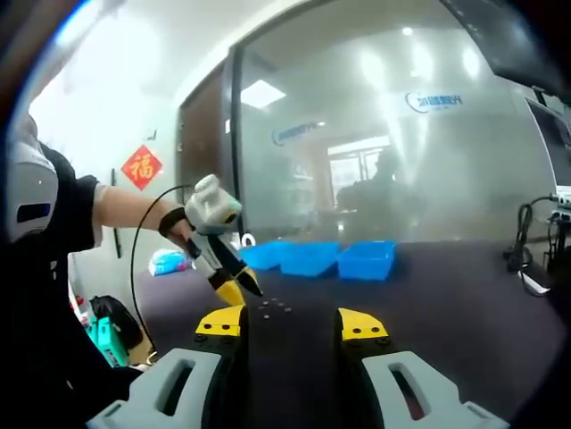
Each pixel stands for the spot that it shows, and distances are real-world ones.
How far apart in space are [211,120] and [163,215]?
1380 mm

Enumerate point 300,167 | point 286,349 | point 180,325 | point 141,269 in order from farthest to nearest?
point 141,269 → point 300,167 → point 180,325 → point 286,349

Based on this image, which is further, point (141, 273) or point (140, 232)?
point (140, 232)

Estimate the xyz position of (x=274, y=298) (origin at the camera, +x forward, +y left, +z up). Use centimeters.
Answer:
(34.7, 4.2, -15.1)

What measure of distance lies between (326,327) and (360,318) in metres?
0.175

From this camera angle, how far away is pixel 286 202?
35.04 inches

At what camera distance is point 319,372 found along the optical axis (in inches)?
5.84

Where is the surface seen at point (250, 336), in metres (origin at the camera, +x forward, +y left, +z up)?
(0.225, 0.064, -0.162)

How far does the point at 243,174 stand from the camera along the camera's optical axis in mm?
1036

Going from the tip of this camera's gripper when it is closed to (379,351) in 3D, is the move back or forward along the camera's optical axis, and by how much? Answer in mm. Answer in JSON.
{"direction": "back", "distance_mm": 68}

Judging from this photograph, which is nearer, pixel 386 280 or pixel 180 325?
pixel 180 325

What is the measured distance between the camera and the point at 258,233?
3.366 ft

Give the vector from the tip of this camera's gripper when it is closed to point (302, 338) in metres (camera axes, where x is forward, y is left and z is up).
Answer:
(0.087, 0.003, -0.099)

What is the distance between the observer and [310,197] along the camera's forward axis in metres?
0.818

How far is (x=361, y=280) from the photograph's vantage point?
1.242 ft

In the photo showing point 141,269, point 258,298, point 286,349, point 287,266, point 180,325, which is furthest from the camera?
point 141,269

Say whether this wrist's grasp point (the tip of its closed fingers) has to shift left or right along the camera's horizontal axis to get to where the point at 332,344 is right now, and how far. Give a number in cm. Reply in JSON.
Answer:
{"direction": "right", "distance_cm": 3.3}

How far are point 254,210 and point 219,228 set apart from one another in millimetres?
753

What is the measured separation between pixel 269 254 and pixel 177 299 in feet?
0.966

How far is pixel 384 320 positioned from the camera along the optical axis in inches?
8.62

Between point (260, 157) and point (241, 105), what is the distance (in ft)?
1.363

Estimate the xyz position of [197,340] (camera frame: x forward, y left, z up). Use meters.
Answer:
(0.062, 0.043, -0.052)

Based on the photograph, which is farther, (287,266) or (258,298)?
(287,266)

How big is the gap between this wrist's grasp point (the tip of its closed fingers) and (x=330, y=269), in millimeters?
368

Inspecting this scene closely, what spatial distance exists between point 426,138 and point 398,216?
316 millimetres

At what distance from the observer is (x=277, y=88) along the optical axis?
828mm

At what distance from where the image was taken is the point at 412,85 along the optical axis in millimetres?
489
